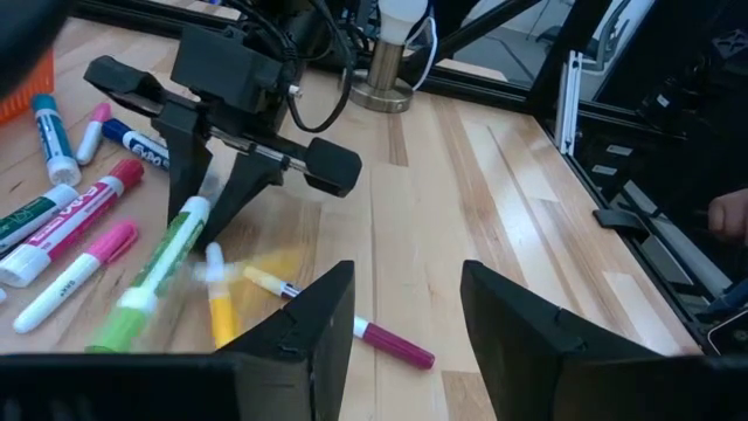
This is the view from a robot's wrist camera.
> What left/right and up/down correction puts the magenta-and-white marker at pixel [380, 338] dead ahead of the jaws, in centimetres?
left: 1, then down: 10
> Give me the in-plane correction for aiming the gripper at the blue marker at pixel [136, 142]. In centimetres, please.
left: 21, then up: 0
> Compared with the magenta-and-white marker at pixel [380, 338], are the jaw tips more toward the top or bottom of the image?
top
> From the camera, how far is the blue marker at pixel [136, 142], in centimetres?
32
